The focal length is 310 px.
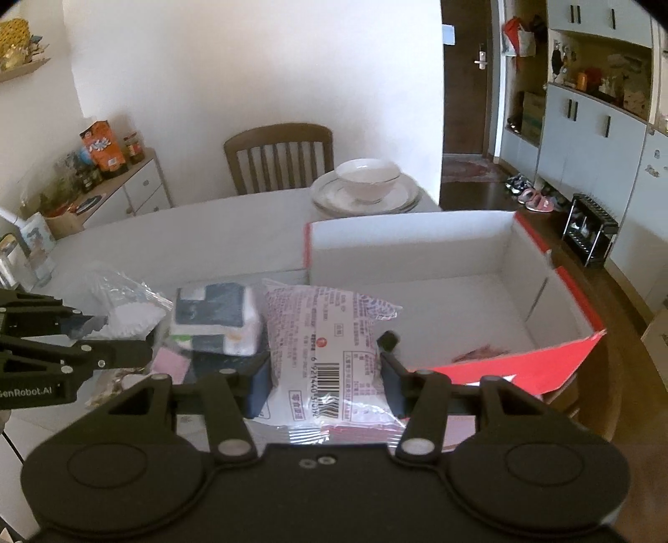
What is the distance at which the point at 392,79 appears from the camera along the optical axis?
3.386ft

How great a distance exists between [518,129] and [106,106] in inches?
120.10

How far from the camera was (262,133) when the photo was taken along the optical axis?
1.131 metres

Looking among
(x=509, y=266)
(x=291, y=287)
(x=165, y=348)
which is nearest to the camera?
(x=291, y=287)

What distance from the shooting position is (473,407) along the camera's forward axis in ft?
0.273

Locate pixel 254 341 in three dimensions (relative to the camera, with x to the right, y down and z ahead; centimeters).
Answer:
(-8.6, 6.5, 35.7)

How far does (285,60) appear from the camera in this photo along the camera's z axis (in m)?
0.973

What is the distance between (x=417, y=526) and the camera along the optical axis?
0.036 meters

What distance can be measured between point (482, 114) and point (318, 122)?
2269 mm

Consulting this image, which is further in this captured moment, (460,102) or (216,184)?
(460,102)

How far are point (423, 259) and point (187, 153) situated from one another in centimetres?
123.9

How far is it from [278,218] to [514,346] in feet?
1.554

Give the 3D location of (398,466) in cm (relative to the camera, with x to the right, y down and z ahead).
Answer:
(1.4, 3.5, 5.2)

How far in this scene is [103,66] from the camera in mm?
843

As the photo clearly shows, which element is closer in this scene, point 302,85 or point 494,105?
point 302,85

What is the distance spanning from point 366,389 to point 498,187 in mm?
2707

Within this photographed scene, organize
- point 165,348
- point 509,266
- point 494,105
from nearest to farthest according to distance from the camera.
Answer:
1. point 165,348
2. point 509,266
3. point 494,105

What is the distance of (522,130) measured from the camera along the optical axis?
207.0cm

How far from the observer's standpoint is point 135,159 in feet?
3.617

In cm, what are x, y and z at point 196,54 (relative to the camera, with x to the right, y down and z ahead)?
(-52.4, -92.6, 91.0)

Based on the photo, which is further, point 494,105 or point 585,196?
point 494,105

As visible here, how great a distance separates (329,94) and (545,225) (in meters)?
1.736

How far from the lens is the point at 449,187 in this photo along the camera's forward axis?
227.6 cm
